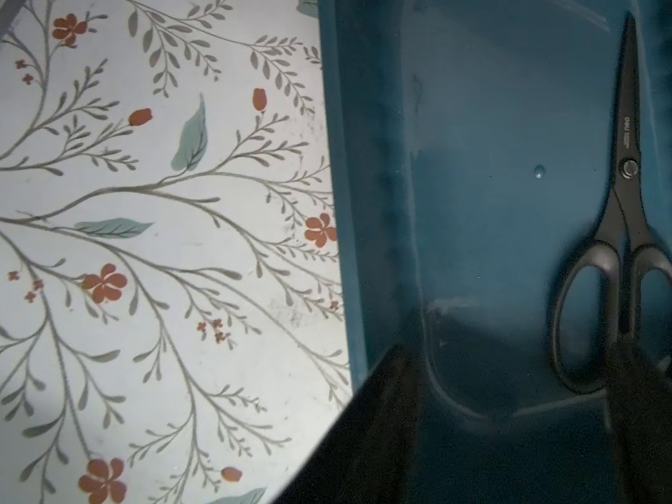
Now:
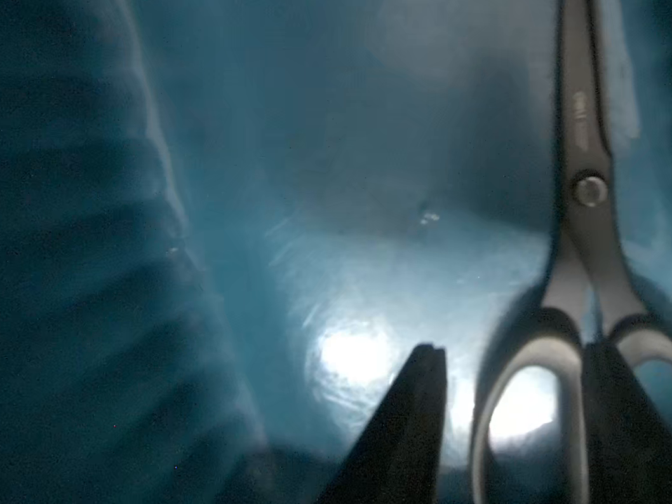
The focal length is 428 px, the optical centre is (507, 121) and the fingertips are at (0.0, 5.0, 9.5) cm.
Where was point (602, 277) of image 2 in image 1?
[631, 221]
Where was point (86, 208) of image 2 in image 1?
[374, 135]
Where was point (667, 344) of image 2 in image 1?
[663, 258]
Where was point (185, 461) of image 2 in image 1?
[393, 293]
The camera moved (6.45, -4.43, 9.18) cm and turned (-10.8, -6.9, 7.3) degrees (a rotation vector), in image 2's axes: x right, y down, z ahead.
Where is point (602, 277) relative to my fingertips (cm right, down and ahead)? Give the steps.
Match in image 1: (631, 221)
Lens distortion: small
Corrected for the turn = (631, 221) rotated by (10.8, 6.9, -7.3) degrees = (693, 121)
Shift in y = 121 - 277 = -156 px
Pixels from centre = 121 - 121 = 0 px
Depth = (focal length × move down - pixels from centre × move ahead) / shift = (428 × (-4.43) - 0 × 9.18) / (-156) = (-1896.04 - 0) / (-156) = -1896.04 / (-156) = 12.2 cm
Right of the camera ≈ 2.7 cm
Down from the camera ≈ 4.2 cm
From the fingertips = (right, down, depth) - fingertips = (2.7, 4.2, 12.2) - (0.0, 5.0, 9.5) = (2.7, -0.8, 2.7) cm
Would the fingertips close on that exact spot? no
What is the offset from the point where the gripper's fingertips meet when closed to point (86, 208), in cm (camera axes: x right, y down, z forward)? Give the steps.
Match in image 1: (374, 135)
Lens distortion: small
Corrected for the turn = (374, 135) rotated by (10.8, 6.9, -7.3) degrees = (426, 68)
Shift in x = 426 - 86 = 340 px
Pixels from centre = 426 - 507 = -81 px
Depth = (focal length × move right - pixels from centre × move ahead) / shift = (428 × 6.45 - (-81) × 9.18) / 340 = (2760.6 - (-743.58)) / 340 = 3504.18 / 340 = 10.3 cm
Right of the camera = (x - centre x) × depth / focal length = (86 - 507) × 10.3 / 428 = -10.1 cm
Down from the camera = (y - centre y) × depth / focal length = (208 - 121) × 10.3 / 428 = 2.1 cm
From the fingertips = (right, down, depth) - fingertips = (-10.1, 2.1, 10.3) - (0.0, 5.0, 9.5) = (-10.1, -2.9, 0.8) cm
Would the fingertips close on that exact spot? no
